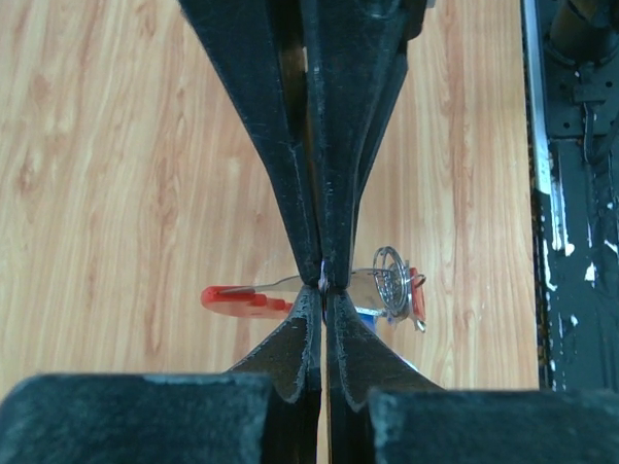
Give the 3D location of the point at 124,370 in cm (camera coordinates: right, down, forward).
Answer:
(-19.3, 14.5, 46.9)

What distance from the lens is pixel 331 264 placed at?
0.12 meters

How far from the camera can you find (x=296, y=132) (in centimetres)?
10.5

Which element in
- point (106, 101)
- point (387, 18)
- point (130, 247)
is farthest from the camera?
point (106, 101)

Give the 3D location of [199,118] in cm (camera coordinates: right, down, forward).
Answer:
(-12.2, -12.6, 50.3)

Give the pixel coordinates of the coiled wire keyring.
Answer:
(389, 277)

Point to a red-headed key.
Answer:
(240,299)

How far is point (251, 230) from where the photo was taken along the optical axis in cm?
45.6

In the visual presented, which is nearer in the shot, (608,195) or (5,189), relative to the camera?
(608,195)

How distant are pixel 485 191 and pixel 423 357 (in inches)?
6.48

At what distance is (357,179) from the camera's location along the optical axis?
0.364ft

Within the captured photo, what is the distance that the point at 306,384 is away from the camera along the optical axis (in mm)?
72

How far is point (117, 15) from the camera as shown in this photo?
56.7cm

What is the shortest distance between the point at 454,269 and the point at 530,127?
0.16 metres

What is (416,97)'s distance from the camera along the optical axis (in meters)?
0.45

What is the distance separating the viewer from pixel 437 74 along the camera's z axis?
45.4 centimetres

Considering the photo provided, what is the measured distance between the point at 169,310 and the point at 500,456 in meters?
0.46

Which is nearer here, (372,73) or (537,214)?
(372,73)

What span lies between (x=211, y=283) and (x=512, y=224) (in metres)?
0.29
